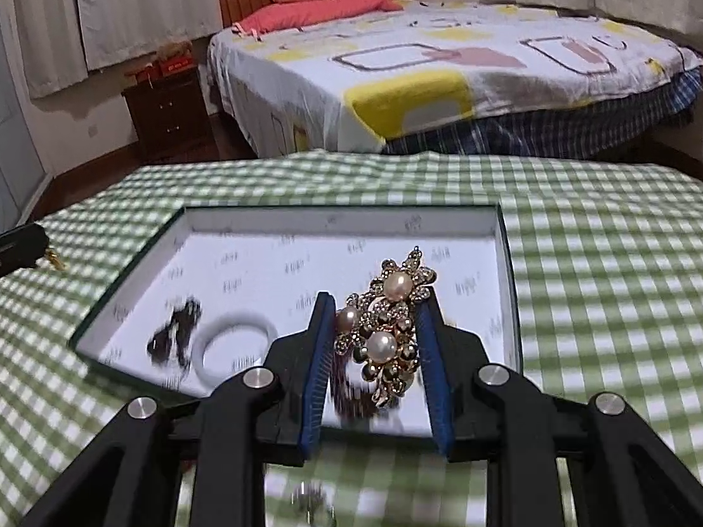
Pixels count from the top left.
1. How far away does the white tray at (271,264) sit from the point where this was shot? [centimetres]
35.3 centimetres
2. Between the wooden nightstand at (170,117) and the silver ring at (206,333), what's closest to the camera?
The silver ring
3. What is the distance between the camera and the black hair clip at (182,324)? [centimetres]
28.4 centimetres
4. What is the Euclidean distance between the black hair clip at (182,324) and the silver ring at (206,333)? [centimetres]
2.7 centimetres
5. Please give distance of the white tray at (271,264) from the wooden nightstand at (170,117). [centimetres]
204.7 centimetres
